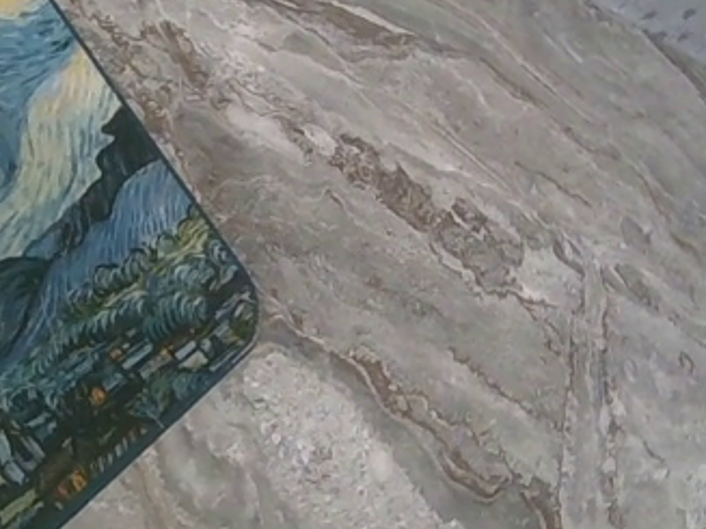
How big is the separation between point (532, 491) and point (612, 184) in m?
0.229

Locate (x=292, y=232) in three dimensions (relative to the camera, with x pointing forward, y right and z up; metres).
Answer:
(0.330, -0.024, 0.013)

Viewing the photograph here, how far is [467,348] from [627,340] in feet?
0.452

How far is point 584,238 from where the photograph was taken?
0.488 meters

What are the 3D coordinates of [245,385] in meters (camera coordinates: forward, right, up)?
(0.287, -0.037, -0.041)

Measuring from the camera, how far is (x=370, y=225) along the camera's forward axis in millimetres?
364

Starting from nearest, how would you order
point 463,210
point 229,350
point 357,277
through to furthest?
point 229,350 < point 357,277 < point 463,210

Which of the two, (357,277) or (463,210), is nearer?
(357,277)

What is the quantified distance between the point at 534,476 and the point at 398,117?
0.173 meters

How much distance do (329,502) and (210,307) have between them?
130mm

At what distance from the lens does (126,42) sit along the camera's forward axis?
304 millimetres

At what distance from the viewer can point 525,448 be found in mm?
385

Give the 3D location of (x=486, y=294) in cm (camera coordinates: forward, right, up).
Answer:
(40.7, 6.1, -1.4)

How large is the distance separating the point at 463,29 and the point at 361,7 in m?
0.084

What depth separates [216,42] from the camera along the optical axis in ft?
1.108

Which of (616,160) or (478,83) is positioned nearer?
(478,83)

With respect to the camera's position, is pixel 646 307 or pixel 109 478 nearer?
pixel 109 478

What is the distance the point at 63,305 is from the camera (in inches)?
6.49

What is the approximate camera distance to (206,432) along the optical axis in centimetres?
27.0

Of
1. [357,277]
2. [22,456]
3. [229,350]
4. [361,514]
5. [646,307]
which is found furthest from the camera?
[646,307]

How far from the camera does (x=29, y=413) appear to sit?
0.152 m

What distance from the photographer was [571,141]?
0.520m

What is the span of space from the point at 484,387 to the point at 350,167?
0.112 metres
